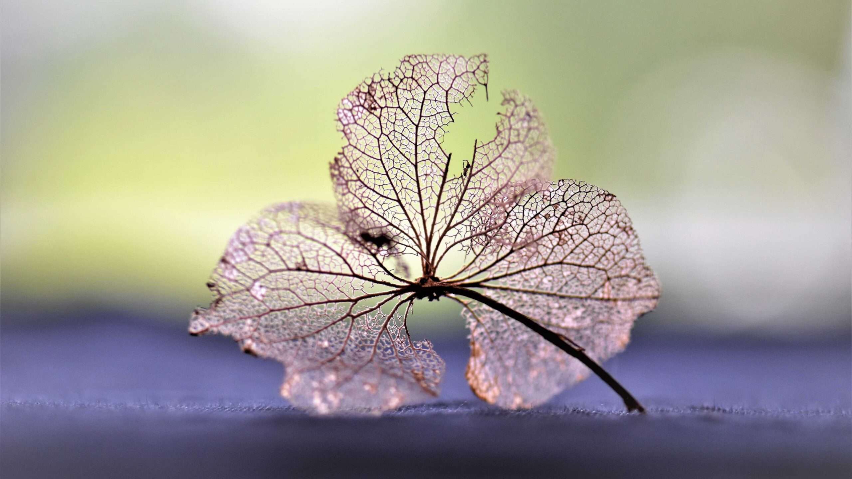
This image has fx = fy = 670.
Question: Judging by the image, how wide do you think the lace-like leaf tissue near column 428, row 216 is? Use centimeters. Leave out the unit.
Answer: 2.9

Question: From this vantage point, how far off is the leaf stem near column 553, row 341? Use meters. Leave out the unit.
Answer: 0.045

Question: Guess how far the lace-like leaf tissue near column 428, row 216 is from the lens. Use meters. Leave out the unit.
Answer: 0.046

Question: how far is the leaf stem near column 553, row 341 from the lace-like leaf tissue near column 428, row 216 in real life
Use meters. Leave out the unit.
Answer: 0.012

